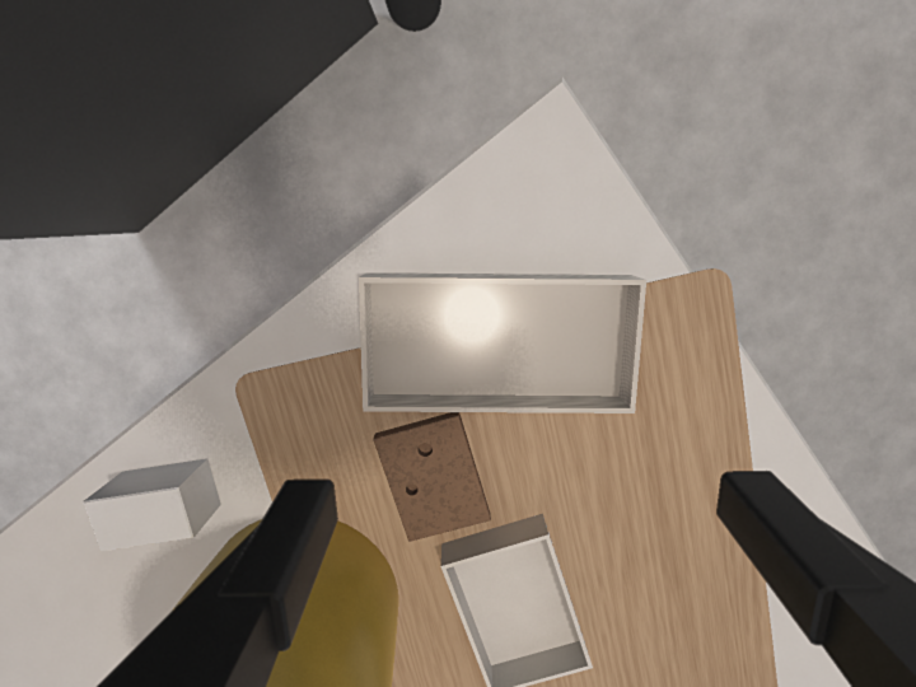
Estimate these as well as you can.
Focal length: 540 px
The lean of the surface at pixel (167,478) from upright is 0 deg.
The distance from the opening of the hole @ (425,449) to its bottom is 0.2 inches.
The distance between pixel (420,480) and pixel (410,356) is 2.6 inches.
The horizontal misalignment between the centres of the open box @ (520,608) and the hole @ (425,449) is 4.1 inches.
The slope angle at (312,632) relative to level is 89 deg.
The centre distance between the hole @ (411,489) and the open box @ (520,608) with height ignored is 3.5 inches.
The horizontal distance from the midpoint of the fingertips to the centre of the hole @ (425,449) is 2.7 inches.
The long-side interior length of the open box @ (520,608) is 3.2 inches.
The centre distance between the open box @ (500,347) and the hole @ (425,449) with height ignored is 2.7 inches.
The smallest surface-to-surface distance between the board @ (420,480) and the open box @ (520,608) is 0.4 inches.
